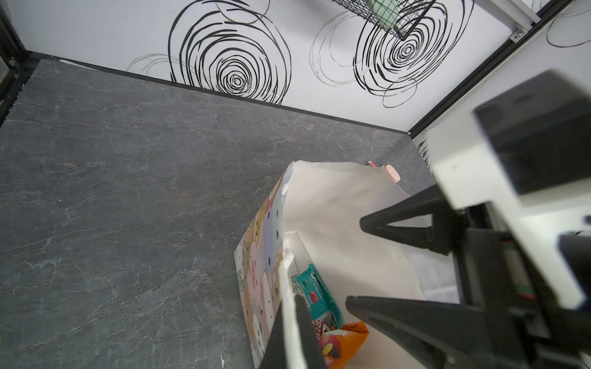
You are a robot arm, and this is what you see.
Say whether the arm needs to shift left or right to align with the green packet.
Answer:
My answer: right.
